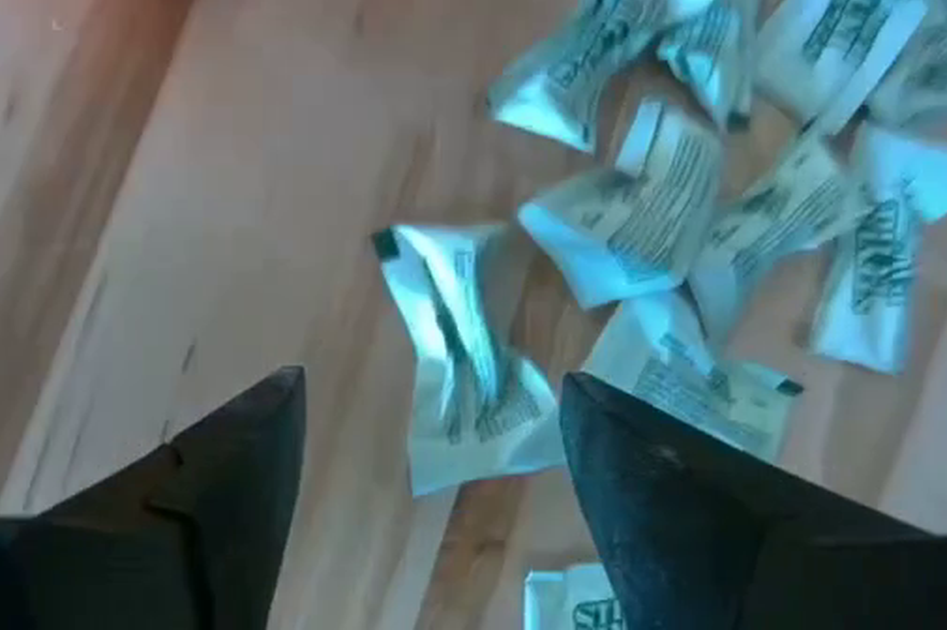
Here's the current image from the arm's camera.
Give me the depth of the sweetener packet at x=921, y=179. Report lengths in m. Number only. 0.15
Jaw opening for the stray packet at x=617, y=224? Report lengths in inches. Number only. 1
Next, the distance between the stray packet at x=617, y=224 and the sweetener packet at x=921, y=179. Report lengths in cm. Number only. 9
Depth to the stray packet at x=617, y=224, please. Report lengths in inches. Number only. 5
